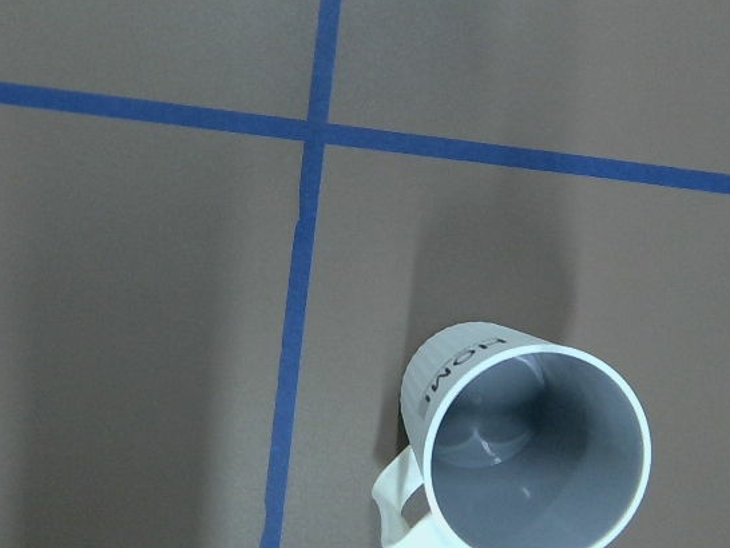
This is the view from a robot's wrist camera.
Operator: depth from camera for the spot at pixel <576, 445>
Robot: ~270 mm
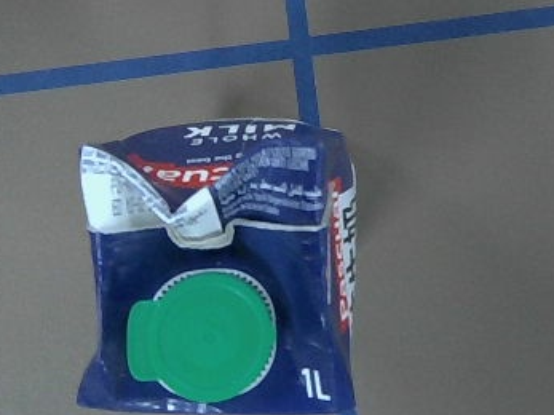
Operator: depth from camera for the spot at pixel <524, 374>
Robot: ~383 mm
